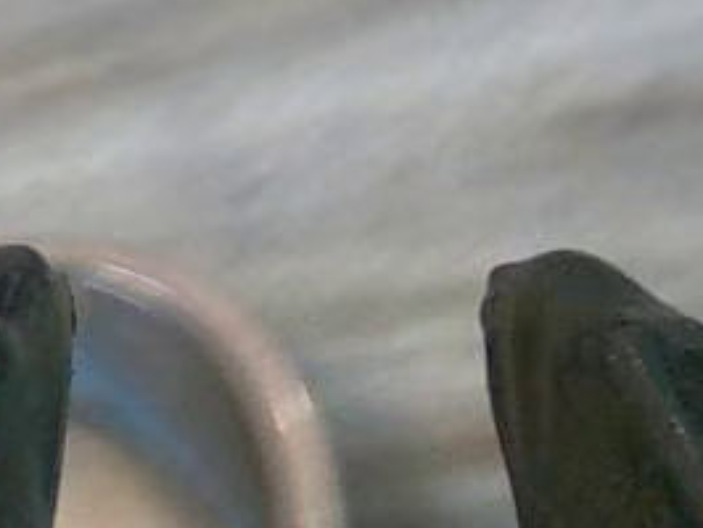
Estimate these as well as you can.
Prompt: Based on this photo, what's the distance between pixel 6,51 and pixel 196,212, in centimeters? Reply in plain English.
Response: Pixel 6,51 and pixel 196,212 sit about 12.7 cm from each other.

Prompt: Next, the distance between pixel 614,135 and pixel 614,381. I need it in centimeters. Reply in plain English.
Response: distance from pixel 614,135 to pixel 614,381 is roughly 11.2 cm

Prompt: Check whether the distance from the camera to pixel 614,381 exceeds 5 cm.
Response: yep

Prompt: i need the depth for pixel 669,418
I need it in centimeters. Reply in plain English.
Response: Pixel 669,418 lies at roughly 6.9 cm from the camera.

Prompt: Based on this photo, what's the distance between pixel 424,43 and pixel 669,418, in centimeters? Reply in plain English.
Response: Pixel 669,418 lies at a distance from pixel 424,43 of about 16.2 cm.

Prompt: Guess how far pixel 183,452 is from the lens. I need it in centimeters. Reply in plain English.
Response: From the lens, pixel 183,452 is about 15.3 cm away.

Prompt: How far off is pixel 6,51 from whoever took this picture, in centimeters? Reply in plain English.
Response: The photo places pixel 6,51 at a depth of 29.6 cm.

